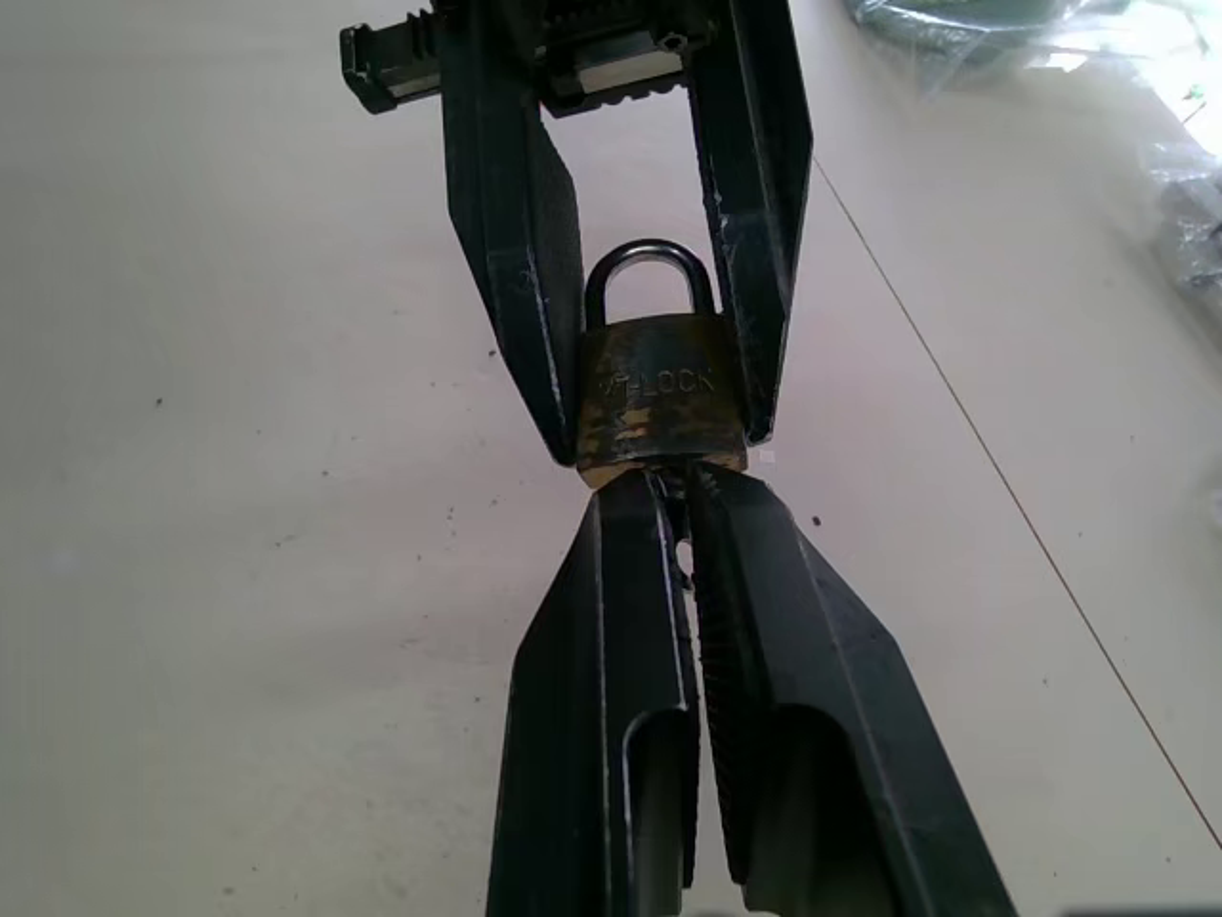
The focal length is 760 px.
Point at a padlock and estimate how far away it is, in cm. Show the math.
Pixel: (659, 396)
Endpoints: (581, 368), (729, 349)
Size in the image = √((729 - 581)² + (368 - 349)²) = 149 px
True size ≈ 2.0 cm
Depth = focal length · true size / size in the image = 760 · 2.0 / 149 = 10.2 cm
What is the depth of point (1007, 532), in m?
0.262
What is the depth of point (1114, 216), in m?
0.399
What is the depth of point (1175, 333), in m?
0.360
